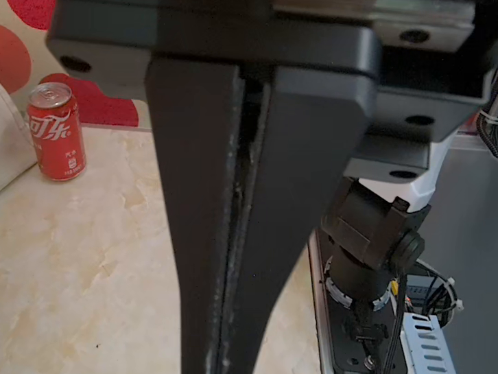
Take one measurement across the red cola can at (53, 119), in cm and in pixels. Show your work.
Physical size ≈ 12.4 cm
Endpoints: (47, 82), (63, 180)
Apparent size = sqrt((63 - 47)^2 + (180 - 82)^2) = 99 px
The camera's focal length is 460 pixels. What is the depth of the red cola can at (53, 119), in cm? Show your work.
Distance from the camera = focal length * physical size / apparent size = 460 * 12.4 / 99 = 57.6 cm
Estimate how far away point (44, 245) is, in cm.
56.0
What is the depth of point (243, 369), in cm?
9.6
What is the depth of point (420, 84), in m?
0.107
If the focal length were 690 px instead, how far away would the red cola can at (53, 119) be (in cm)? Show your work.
Distance from the camera = focal length * physical size / apparent size = 690 * 12.4 / 99 = 86.4 cm
